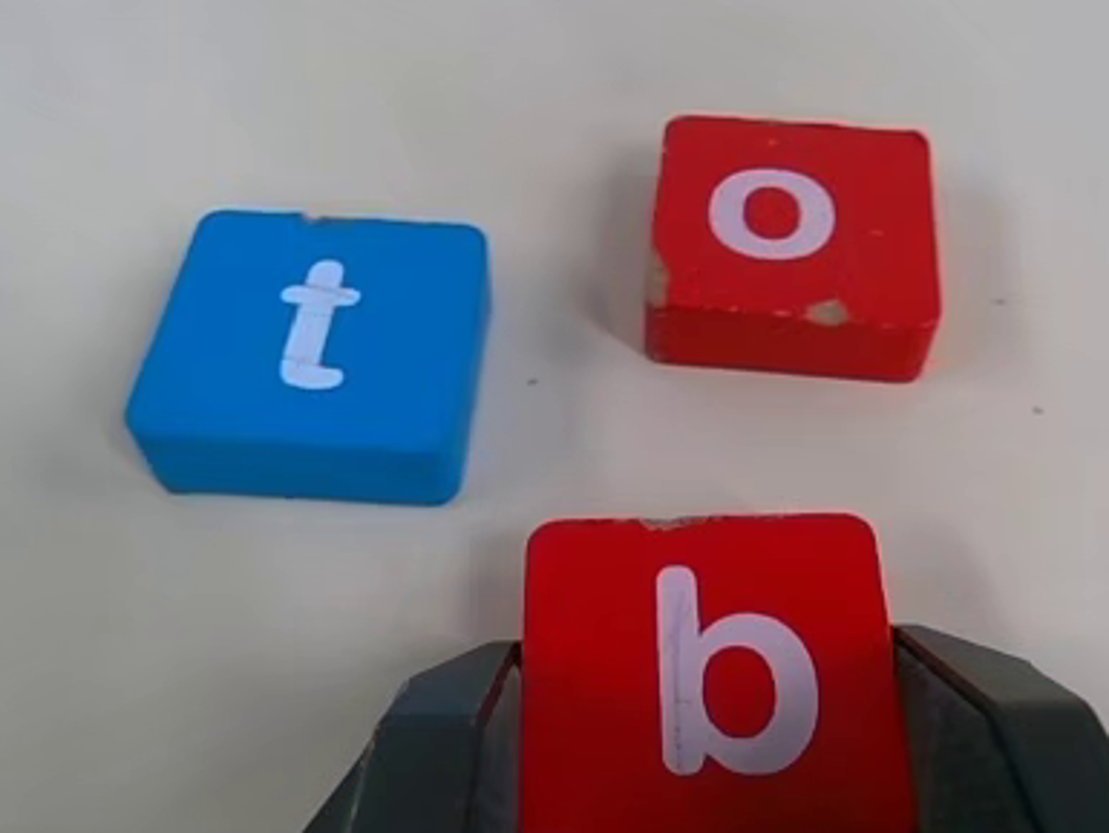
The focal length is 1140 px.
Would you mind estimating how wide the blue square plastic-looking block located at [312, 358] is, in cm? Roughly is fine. Roughly 3 centimetres.
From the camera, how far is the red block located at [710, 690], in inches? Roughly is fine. Roughly 4 inches.
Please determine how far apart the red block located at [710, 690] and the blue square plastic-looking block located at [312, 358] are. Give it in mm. Roughly 51 millimetres.
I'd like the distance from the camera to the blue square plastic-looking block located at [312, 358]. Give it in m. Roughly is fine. Roughly 0.11 metres.
